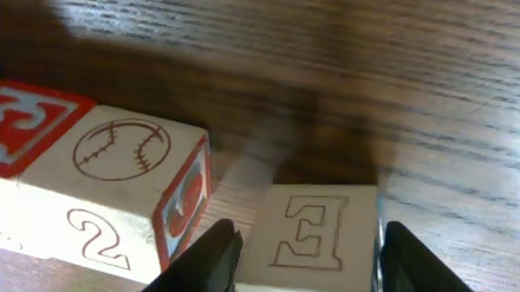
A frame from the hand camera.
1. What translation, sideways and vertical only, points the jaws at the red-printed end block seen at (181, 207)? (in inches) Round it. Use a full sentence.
In the wrist camera view, aligning the jaws with the red-printed end block seen at (181, 207) takes a move of 1 inch to the left and 0 inches up.
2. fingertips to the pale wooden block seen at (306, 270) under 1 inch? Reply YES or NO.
YES
